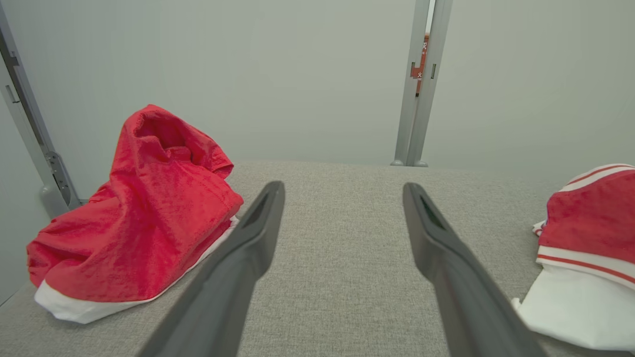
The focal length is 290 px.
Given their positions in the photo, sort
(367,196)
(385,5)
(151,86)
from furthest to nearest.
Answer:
(151,86) → (385,5) → (367,196)

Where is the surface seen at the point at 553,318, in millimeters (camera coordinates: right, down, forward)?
(180, 108, 204)

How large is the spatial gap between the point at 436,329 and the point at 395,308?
0.110ft

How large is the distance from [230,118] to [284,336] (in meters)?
0.639

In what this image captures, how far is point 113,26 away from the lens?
66.7 cm

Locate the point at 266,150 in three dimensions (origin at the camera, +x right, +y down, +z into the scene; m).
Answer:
(-0.140, -0.077, 0.793)

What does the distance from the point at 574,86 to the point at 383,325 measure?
81.1 cm

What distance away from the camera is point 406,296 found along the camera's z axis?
0.240 m

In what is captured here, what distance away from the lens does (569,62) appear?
636 millimetres

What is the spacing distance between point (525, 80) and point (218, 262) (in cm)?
83.9

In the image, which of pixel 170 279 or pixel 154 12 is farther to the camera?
pixel 154 12

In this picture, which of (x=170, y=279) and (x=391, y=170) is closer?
(x=170, y=279)

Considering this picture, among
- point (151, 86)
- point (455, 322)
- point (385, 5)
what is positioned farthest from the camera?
point (151, 86)

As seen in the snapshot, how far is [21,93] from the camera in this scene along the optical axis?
2.434 ft

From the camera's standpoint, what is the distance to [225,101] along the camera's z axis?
2.420ft

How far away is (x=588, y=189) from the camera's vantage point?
239mm

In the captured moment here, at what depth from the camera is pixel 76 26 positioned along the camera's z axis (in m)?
0.669

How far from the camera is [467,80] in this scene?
2.221 feet

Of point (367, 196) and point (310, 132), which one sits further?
point (310, 132)

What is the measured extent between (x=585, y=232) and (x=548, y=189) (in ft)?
0.648

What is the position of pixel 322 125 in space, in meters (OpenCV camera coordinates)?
(0.014, -0.140, 0.752)

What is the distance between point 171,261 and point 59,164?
85.8 cm

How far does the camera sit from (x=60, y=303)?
8.46 inches
